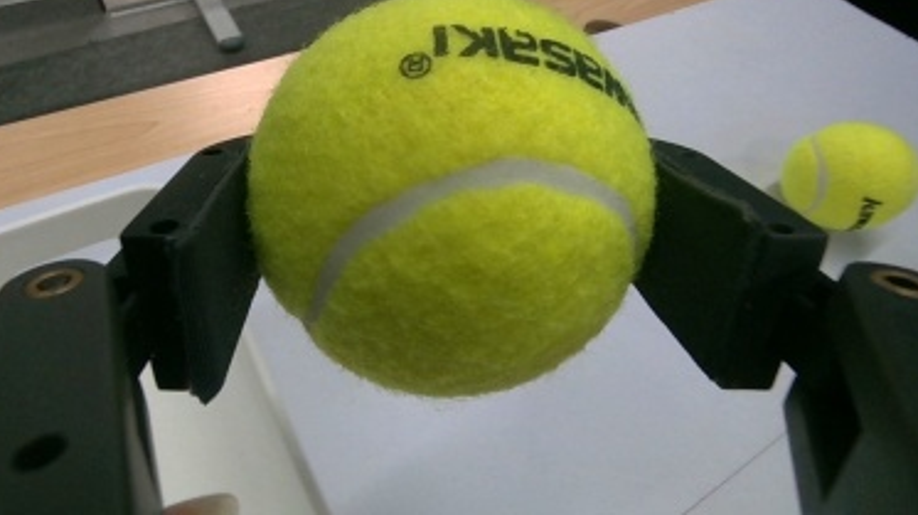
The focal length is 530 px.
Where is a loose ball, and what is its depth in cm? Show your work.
Location: (847, 178)
Endpoints: (851, 121), (851, 230)
Size in pixels = 230 − 121 = 109 px
Physical size ≈ 6.5 cm
Distance = focal length × physical size / size in pixels = 530 × 6.5 / 109 = 31.6 cm
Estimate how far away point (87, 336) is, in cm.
6.3
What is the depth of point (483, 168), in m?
0.071
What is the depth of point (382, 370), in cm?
8.5
